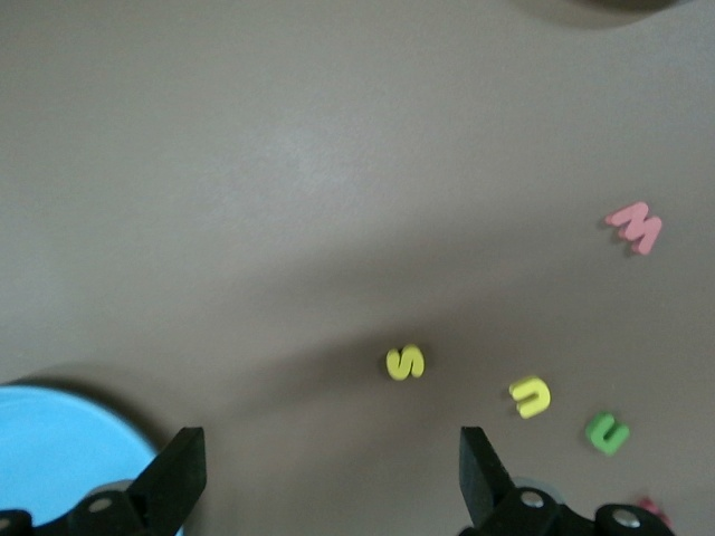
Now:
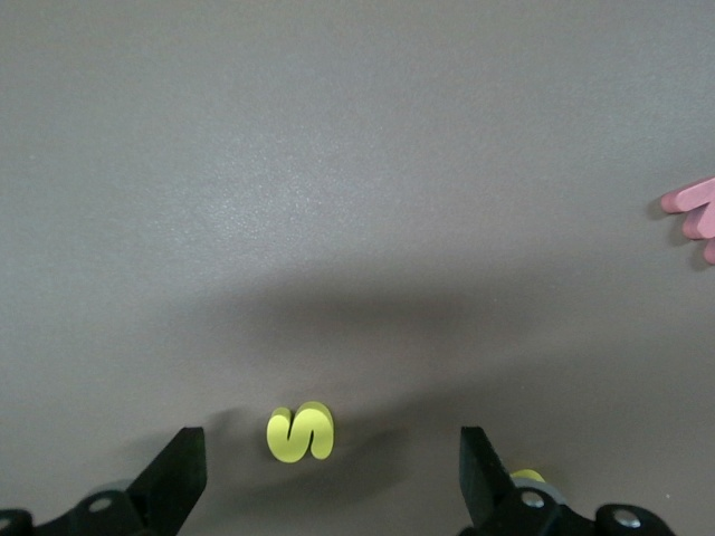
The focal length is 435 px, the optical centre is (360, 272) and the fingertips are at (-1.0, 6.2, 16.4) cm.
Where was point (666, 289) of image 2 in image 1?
[610, 269]
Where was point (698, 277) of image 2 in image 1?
[629, 261]
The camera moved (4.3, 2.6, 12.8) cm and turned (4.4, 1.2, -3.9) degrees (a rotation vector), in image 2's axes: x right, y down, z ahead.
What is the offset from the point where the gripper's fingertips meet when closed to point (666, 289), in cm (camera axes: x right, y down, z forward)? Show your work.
Match in image 1: (610, 269)
Lens distortion: small
Corrected for the turn = (610, 269) rotated by (-4.4, -1.2, 3.9) degrees = (597, 319)
Shift in x = 597 − 666 = -69 px
Pixels from centre = 597 − 360 = 237 px
Depth = (focal length × move right − pixels from centre × move ahead) / shift = (435 × 4.3 − 237 × 12.8) / (-69) = (1870.5 − 3033.6) / (-69) = -1163.1 / (-69) = 16.9 cm
Right of the camera ≈ 12.1 cm
Down from the camera ≈ 0.7 cm
Offset = (right, down, depth) − fingertips = (12.1, 0.7, 16.9) − (-1.0, 6.2, 16.4) = (13.1, -5.5, 0.5) cm
Would the fingertips close on that exact spot? no
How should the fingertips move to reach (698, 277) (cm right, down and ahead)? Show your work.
Match in image 1: (629, 261)
Lens distortion: small
Corrected for the turn = (629, 261) rotated by (-4.4, -1.2, 3.9) degrees = (616, 312)
Shift in x = 616 − 698 = -82 px
Pixels from centre = 616 − 360 = 256 px
Depth = (focal length × move right − pixels from centre × move ahead) / shift = (435 × 4.3 − 256 × 12.8) / (-82) = (1870.5 − 3276.8) / (-82) = -1406.3 / (-82) = 17.1 cm
Right of the camera = (x − centre x) × depth / focal length = (698 − 360) × 17.1 / 435 = 13.3 cm
Down from the camera = (y − centre y) × depth / focal length = (277 − 272) × 17.1 / 435 = 0.2 cm
Offset = (right, down, depth) − fingertips = (13.3, 0.2, 17.1) − (-1.0, 6.2, 16.4) = (14.3, -6.0, 0.7) cm
Would the fingertips close on that exact spot? no
